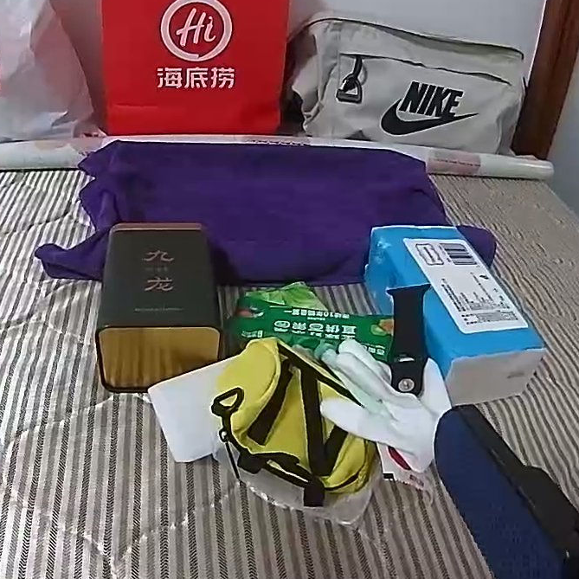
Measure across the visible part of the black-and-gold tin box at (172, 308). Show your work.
Physical span ≈ 7.9 cm
Opposite edges: (98, 308), (220, 308)
Apparent span = 220 − 98 = 122 px
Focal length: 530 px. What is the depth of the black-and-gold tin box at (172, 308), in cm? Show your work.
Distance from the camera = focal length × physical span ÷ apparent span = 530 × 7.9 ÷ 122 = 34.3 cm
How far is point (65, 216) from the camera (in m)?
0.54
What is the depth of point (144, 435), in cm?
33.2
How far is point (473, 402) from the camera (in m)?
0.35
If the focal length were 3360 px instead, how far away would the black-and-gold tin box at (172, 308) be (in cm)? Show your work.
Distance from the camera = focal length × physical span ÷ apparent span = 3360 × 7.9 ÷ 122 = 217.6 cm
